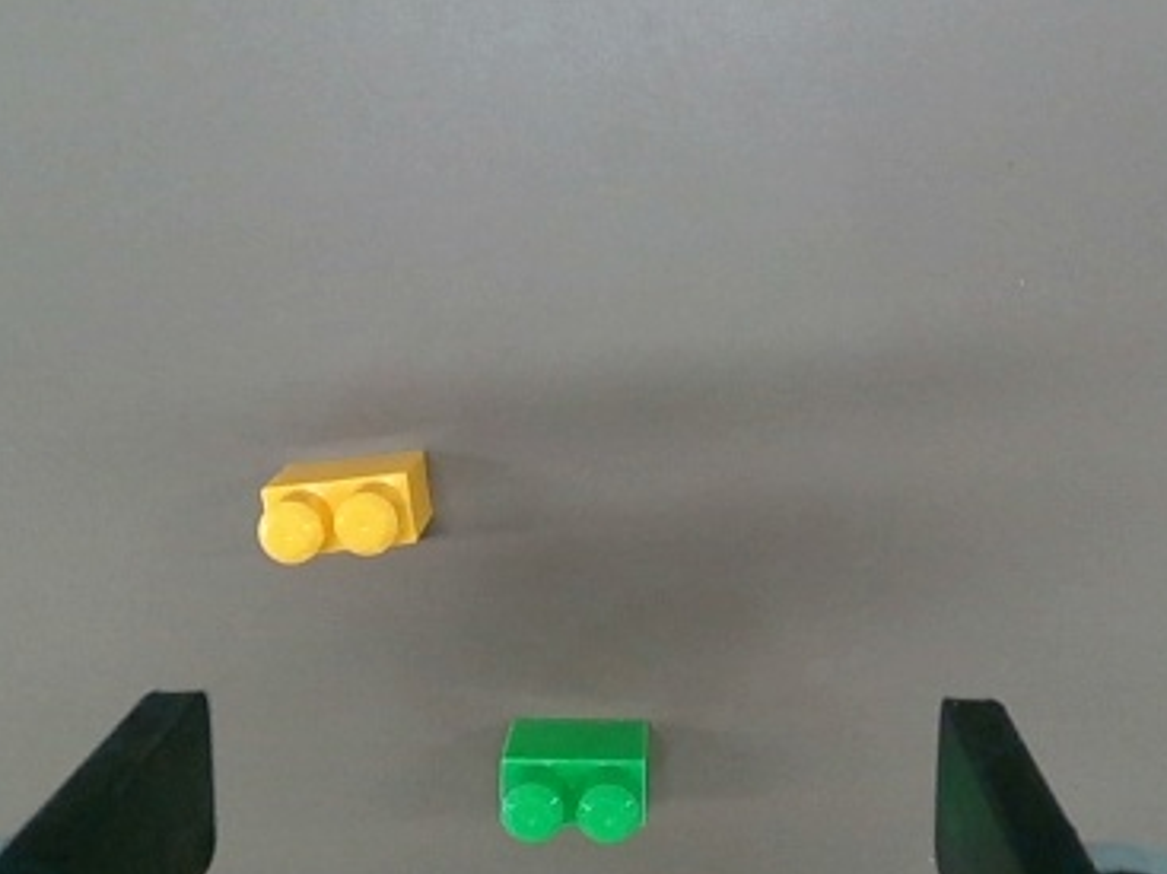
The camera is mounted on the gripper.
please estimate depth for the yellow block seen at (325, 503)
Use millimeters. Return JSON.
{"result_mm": 509}

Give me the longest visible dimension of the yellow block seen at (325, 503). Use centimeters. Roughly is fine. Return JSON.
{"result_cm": 7}

